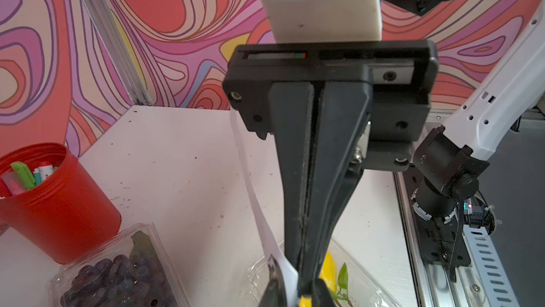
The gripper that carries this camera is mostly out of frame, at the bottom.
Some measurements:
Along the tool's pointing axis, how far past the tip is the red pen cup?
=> 21.3 centimetres
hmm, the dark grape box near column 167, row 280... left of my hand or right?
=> left
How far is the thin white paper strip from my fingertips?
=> 1.0 centimetres
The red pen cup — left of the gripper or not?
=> yes
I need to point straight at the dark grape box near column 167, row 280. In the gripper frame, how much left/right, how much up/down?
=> left: 16.6 centimetres / down: 19.8 centimetres
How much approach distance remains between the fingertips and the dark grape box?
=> 15.7 centimetres
